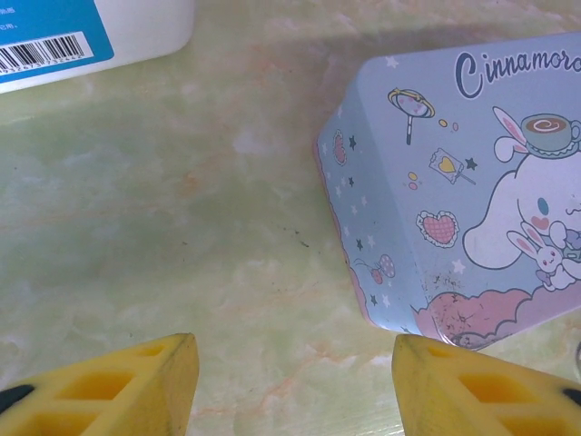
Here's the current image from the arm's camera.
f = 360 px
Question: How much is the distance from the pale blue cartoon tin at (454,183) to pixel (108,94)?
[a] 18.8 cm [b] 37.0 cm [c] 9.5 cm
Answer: [a]

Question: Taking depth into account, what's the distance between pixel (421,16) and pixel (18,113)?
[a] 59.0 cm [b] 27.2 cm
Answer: [b]

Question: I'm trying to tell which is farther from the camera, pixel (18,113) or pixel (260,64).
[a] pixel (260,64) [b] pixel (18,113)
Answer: [a]

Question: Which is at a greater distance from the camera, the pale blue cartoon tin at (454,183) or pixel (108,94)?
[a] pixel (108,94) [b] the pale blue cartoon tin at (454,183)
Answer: [a]

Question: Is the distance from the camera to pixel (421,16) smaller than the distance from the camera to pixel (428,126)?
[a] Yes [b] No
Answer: [b]

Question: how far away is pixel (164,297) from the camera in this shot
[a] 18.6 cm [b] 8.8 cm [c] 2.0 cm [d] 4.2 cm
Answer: [a]

